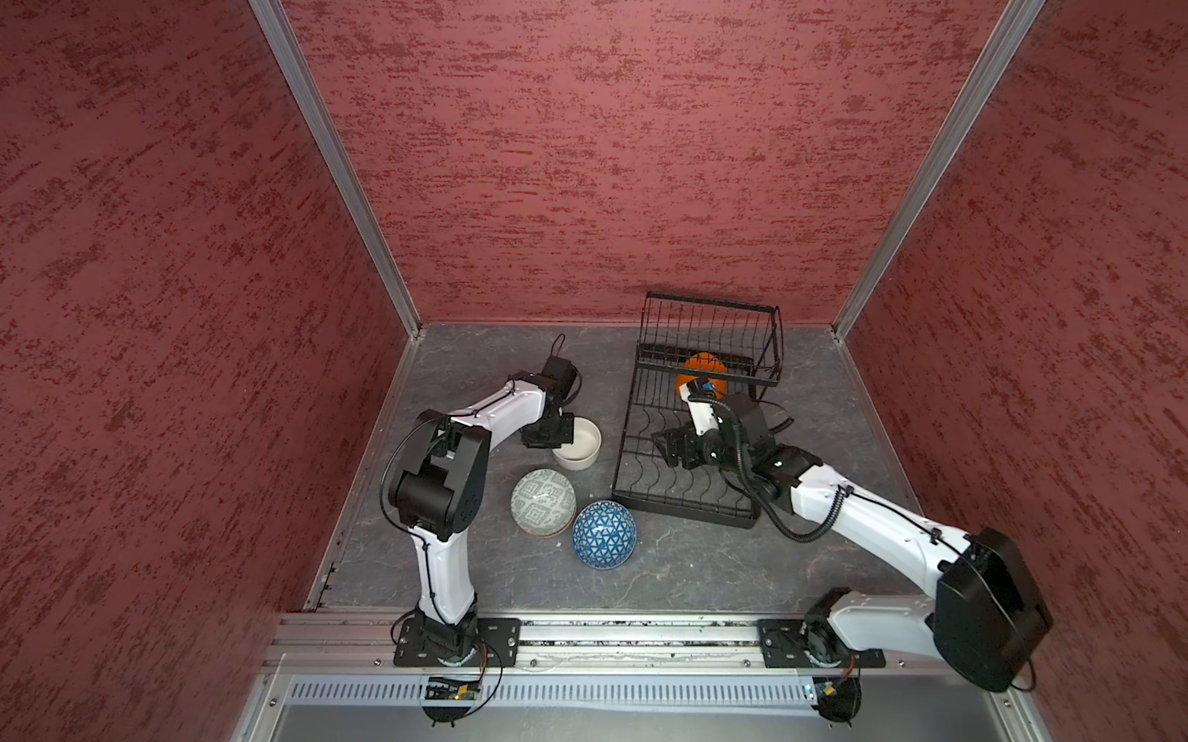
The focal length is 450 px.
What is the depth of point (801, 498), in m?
0.567
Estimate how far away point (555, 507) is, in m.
0.864
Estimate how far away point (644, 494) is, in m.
0.914
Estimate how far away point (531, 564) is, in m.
0.843
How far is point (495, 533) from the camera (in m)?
0.872
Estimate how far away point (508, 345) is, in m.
1.191
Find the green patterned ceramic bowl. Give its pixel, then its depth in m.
(544, 502), 0.870 m
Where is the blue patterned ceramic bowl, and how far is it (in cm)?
(604, 533), 84.5 cm
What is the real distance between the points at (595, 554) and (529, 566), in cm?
12.7
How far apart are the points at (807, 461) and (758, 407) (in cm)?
9.5
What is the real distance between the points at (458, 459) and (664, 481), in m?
0.520
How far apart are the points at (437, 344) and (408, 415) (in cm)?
22.7
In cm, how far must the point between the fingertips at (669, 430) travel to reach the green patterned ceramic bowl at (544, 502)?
28.0
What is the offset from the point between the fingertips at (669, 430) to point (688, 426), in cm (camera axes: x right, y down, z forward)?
2.2, -1.7, -8.0
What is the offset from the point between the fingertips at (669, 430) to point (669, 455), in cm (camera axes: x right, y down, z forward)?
-1.4, 2.9, -9.2
